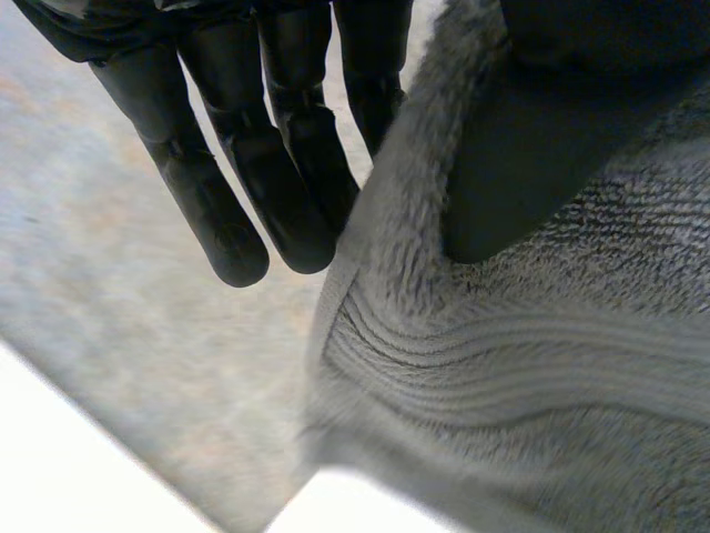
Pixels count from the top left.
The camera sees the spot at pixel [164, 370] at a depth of 53.7cm.
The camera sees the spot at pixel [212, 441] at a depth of 54.5cm.
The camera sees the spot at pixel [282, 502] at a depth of 55.4cm.
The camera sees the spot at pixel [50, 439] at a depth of 46.1cm.
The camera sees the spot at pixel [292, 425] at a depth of 55.4cm.
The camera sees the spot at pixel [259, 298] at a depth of 54.7cm.
